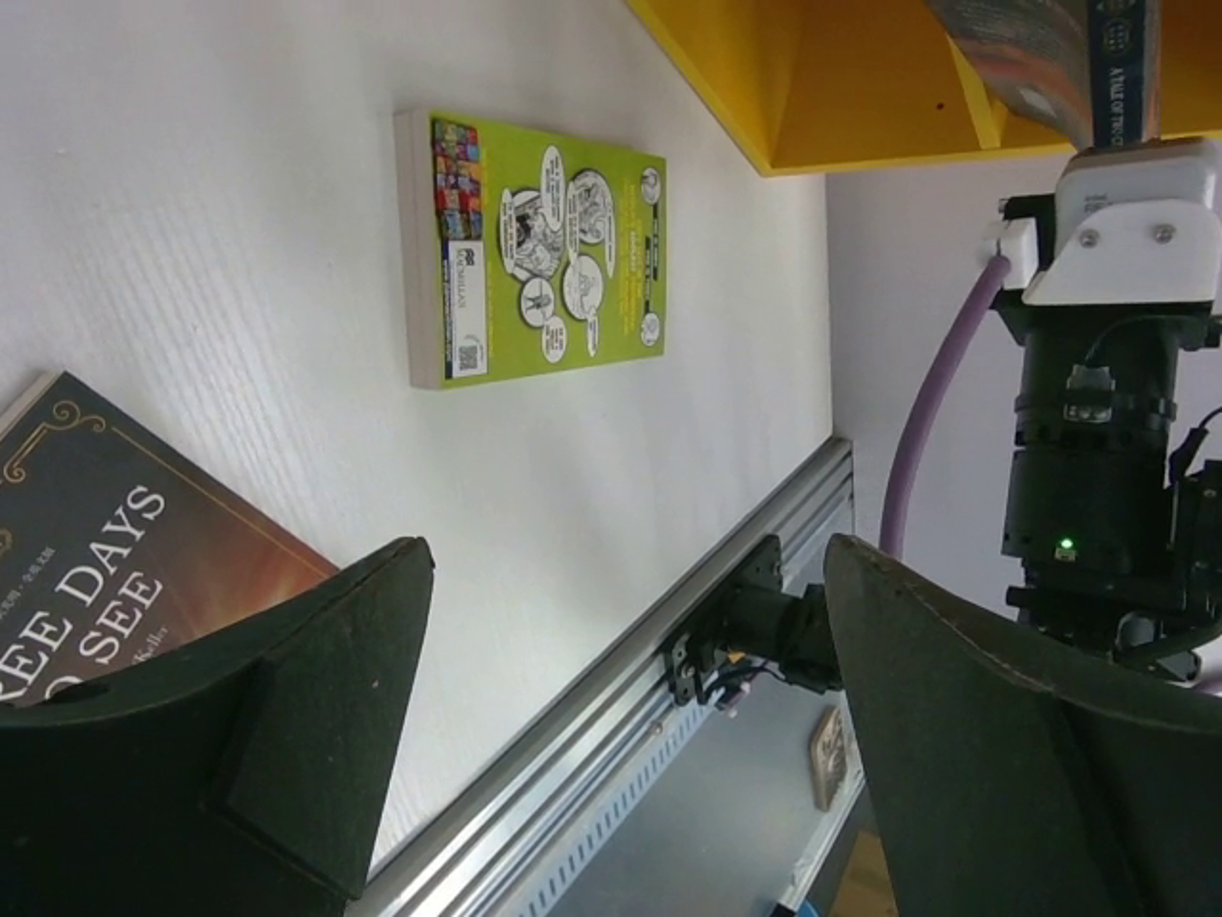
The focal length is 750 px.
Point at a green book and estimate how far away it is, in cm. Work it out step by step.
Location: (531, 228)
Opposite edges: (529, 131), (544, 371)
Size in pixels = sqrt((544 - 529)^2 + (371 - 131)^2) = 240 px
Real size: about 12.7 cm
Depth = focal length * real size / size in pixels = 750 * 12.7 / 240 = 39.7 cm
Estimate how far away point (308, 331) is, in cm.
33.2
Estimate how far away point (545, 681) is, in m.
0.505
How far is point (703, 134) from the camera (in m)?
0.562
